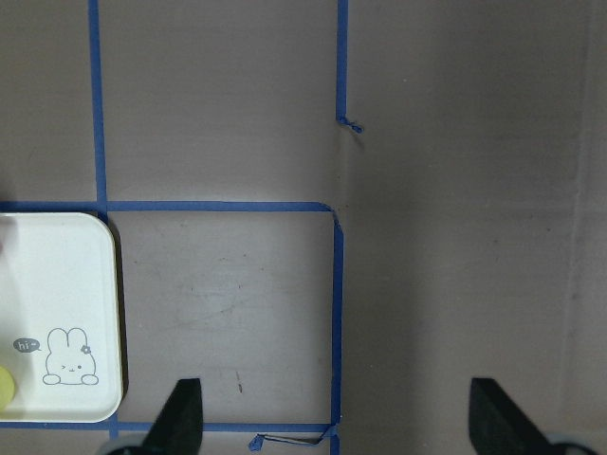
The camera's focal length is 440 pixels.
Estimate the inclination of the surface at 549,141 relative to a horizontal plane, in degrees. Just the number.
0
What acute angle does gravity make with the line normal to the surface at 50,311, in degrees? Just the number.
0
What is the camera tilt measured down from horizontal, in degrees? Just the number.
83
